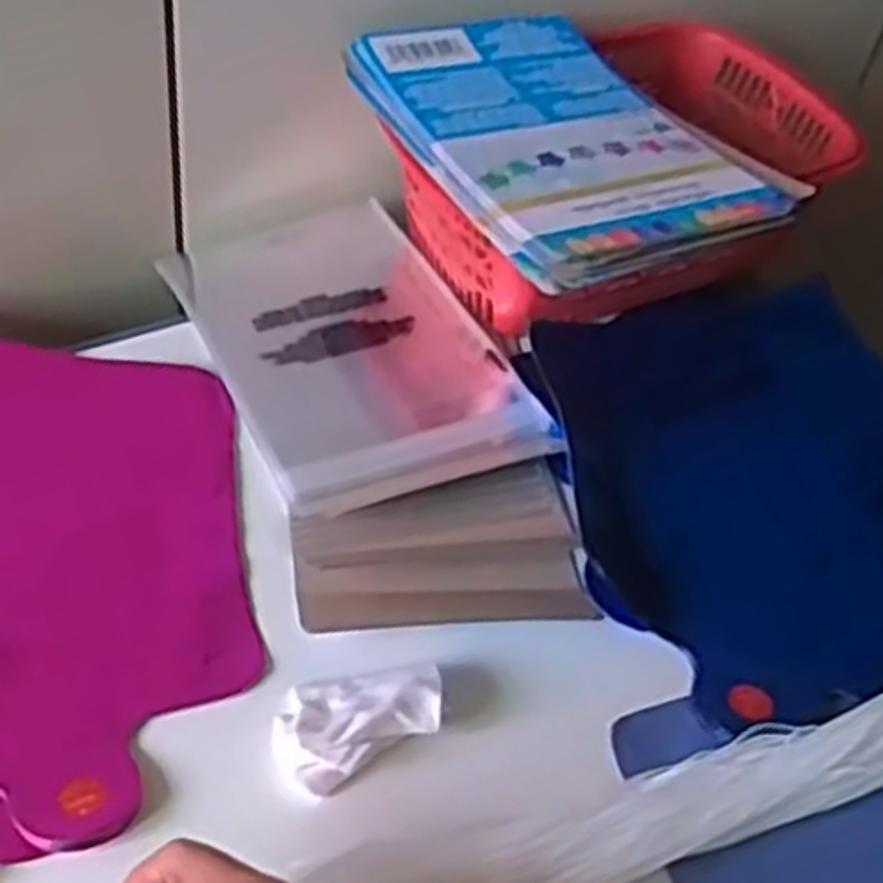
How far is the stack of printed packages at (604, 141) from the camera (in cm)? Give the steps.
Edges: (346, 57), (812, 194)
Real size: about 20.9 cm
Apparent size = sqrt((812 - 346)^2 + (194 - 57)^2) = 486 px
Focal length: about 1200 px
Depth = focal length * real size / apparent size = 1200 * 20.9 / 486 = 51.6 cm
